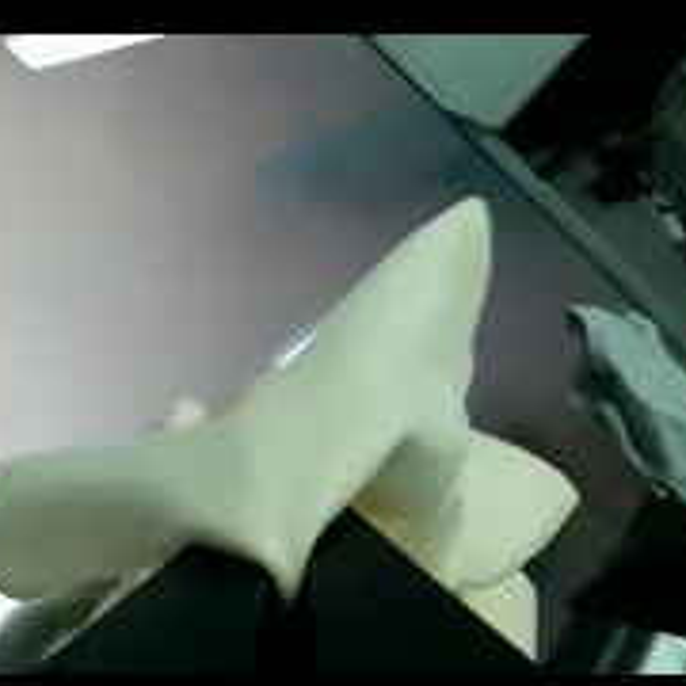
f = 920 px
Pixel (x=283, y=81) is how far from the camera? 97.8 cm
is pixel (x=592, y=443) nearer to camera compared to pixel (x=97, y=169) no
What depth would a depth sensor at the camera report for pixel (x=276, y=66)? 98.7 cm
Estimate the distance from the camera to pixel (x=70, y=108). 79.0 cm
Please tell me the depth of pixel (x=9, y=649) as seen from the camera. 50.7 cm
Please report the distance between the lens and pixel (x=116, y=131). 80.3 cm
Distance from pixel (x=283, y=81) to pixel (x=9, y=649)? 66.6 cm
